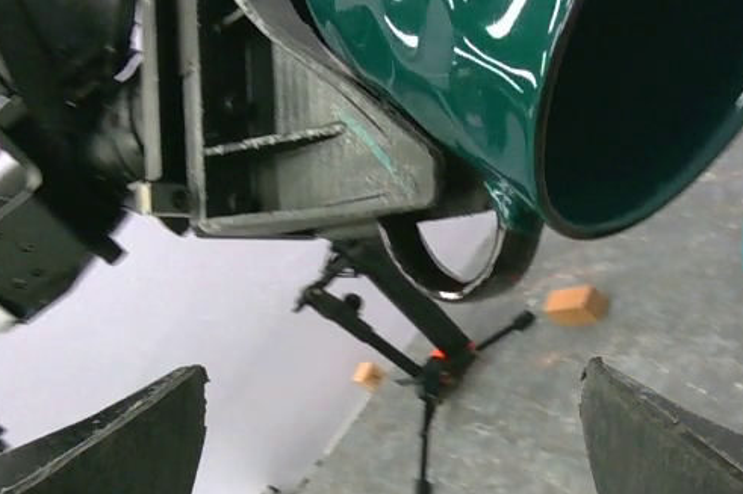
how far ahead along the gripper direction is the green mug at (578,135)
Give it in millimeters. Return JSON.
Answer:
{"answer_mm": 50}
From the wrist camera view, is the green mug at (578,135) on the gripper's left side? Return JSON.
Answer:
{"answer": false}
